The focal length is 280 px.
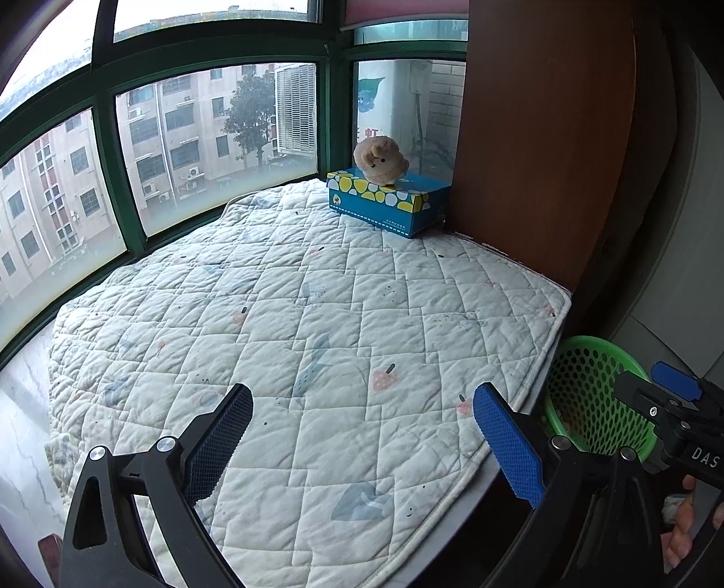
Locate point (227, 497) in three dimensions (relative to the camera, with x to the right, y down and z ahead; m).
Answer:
(-0.120, 0.180, 0.178)

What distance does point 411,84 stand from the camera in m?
0.837

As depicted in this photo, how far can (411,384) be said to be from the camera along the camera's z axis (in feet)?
0.924

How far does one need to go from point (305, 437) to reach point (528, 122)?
0.542 m

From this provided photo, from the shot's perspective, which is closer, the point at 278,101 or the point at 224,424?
the point at 224,424

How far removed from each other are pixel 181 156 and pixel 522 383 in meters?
0.801

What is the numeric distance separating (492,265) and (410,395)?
1.000ft

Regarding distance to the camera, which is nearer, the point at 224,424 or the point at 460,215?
the point at 224,424

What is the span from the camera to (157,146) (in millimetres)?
454

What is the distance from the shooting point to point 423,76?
848 millimetres

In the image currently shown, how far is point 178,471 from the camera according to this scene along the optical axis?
0.055m

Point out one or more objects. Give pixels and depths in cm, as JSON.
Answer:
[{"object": "plush toy", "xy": [380, 158], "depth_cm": 43.7}]

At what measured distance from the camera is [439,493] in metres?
0.189

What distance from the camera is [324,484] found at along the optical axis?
0.199 meters

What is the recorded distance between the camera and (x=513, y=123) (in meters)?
0.355

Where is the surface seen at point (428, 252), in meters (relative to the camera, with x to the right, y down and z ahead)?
(0.119, -0.075, 0.487)

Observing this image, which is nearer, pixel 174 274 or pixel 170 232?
pixel 174 274

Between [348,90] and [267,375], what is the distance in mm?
819
